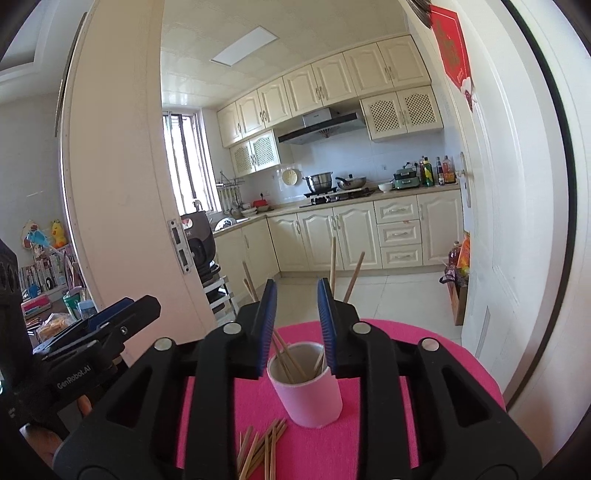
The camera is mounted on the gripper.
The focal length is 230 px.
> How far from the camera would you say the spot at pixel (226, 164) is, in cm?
294.0 centimeters
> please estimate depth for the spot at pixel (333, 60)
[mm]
1883 millimeters
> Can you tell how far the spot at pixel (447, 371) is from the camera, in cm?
5.2 centimeters
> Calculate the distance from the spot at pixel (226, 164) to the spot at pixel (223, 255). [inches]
58.2 inches
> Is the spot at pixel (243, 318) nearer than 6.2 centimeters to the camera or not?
no
